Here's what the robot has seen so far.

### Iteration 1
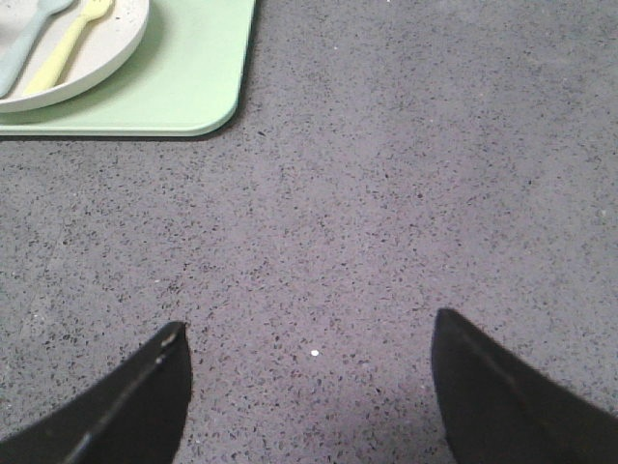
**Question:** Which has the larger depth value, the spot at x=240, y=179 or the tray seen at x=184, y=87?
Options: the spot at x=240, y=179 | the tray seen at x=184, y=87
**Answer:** the tray seen at x=184, y=87

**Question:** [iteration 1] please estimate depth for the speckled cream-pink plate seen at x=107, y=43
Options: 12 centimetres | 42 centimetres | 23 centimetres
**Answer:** 42 centimetres

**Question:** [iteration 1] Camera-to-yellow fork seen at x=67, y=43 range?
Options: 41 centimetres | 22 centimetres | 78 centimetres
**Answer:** 41 centimetres


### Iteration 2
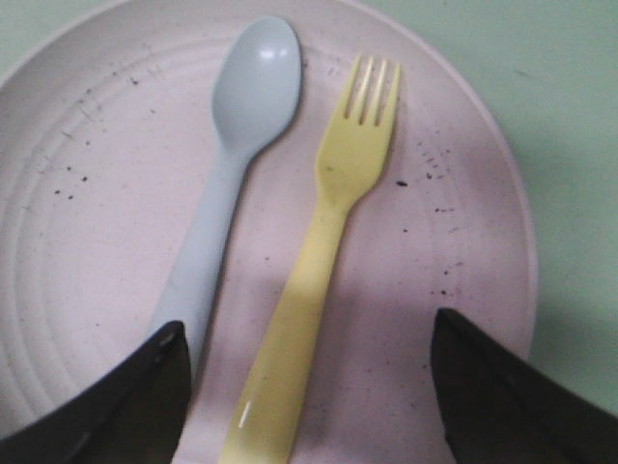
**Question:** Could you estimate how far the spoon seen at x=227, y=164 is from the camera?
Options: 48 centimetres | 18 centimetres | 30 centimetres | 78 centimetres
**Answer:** 18 centimetres

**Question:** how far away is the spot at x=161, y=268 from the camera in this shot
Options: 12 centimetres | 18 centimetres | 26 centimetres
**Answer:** 18 centimetres

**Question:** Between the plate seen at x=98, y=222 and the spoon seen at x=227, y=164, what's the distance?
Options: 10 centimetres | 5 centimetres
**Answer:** 5 centimetres

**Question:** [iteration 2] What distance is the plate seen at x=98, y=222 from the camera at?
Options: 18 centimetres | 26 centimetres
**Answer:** 18 centimetres


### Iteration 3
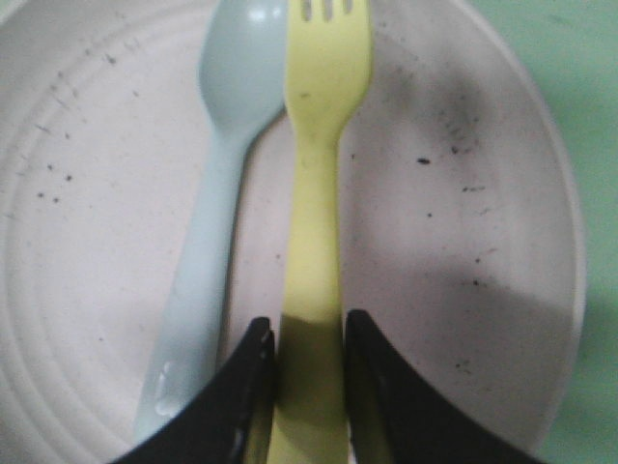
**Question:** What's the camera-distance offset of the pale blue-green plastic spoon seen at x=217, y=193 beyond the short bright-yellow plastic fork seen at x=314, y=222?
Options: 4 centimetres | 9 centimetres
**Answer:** 4 centimetres

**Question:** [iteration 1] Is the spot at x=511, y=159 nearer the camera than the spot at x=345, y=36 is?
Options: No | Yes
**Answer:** Yes

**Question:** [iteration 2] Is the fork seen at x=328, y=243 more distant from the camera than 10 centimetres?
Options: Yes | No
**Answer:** Yes

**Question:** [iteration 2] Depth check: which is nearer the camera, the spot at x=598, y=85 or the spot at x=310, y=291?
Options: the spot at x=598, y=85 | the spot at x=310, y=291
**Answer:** the spot at x=310, y=291

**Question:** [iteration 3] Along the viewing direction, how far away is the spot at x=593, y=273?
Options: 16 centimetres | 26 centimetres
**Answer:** 16 centimetres

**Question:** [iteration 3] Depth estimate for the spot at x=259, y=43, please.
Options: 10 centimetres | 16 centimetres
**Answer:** 16 centimetres

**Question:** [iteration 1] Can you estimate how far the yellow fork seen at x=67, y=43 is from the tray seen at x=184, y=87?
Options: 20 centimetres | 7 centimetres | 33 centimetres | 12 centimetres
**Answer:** 12 centimetres

